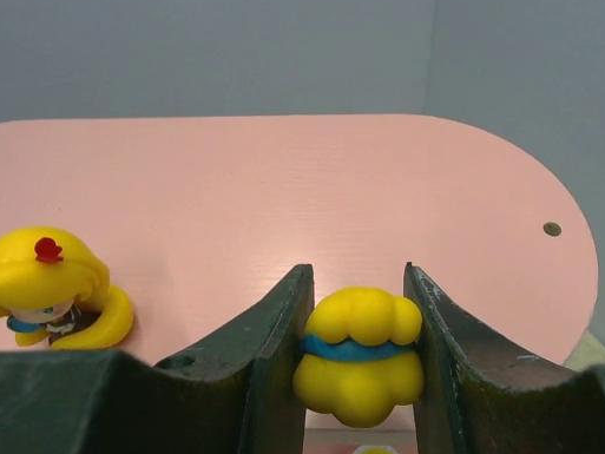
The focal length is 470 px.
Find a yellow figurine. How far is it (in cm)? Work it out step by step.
Pixel: (357, 357)
Edge pixels: (353, 426), (367, 288)
Span in pixels = sqrt((367 - 353)**2 + (426 - 288)**2) = 139 px
Physical span ~ 2.9 cm
Depth = focal length * physical span / span in pixels = 470 * 2.9 / 139 = 9.8 cm
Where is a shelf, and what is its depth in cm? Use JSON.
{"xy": [333, 185], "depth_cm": 23.8}
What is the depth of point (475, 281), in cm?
19.5
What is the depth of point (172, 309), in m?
0.191
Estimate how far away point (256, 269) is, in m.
0.203
